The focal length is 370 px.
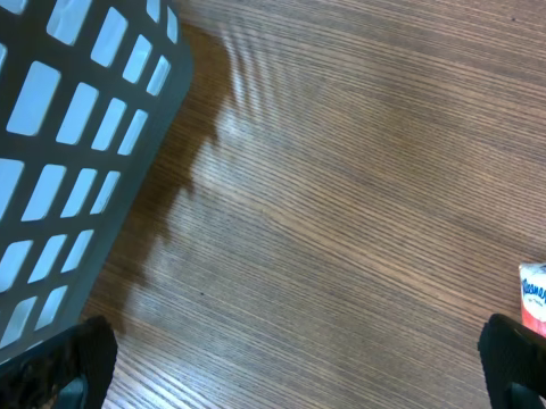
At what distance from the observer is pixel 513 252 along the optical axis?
206mm

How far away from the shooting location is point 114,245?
268mm

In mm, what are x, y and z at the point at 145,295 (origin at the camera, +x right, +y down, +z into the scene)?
(-88, 63, 261)

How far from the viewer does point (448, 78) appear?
218 millimetres

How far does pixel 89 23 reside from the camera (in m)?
0.146

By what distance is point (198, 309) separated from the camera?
0.252 meters

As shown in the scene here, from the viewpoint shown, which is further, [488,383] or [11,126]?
[11,126]

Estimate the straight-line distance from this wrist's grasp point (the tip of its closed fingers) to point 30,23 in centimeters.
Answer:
12.8

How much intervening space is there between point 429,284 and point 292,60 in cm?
16.7

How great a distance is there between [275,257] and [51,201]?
127 mm

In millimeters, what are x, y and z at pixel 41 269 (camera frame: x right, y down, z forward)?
(-113, 32, 188)

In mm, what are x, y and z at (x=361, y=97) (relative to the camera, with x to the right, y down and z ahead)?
(56, -68, 230)

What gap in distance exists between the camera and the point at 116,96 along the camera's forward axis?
0.179 meters

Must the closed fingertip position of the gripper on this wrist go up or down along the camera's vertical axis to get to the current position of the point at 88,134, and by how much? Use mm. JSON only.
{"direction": "up", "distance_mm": 66}

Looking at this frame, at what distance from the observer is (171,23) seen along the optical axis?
0.661 ft

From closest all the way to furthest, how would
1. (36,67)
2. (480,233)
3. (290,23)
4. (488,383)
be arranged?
(488,383), (36,67), (480,233), (290,23)

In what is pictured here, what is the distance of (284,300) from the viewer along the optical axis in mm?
238

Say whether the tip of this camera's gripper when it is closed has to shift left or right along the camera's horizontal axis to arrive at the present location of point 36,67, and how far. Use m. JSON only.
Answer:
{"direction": "left", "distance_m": 0.088}

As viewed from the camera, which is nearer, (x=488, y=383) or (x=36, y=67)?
(x=488, y=383)

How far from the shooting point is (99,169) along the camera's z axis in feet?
0.636

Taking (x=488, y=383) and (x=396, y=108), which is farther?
(x=396, y=108)

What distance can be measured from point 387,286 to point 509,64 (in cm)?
15.3

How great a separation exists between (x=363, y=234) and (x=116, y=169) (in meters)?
0.148

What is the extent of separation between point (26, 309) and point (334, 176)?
0.596ft

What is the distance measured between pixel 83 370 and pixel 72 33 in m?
0.119

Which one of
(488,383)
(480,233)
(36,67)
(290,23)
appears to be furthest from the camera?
(290,23)

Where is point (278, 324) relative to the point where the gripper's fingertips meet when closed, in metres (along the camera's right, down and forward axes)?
(-0.003, 0.044, 0.143)
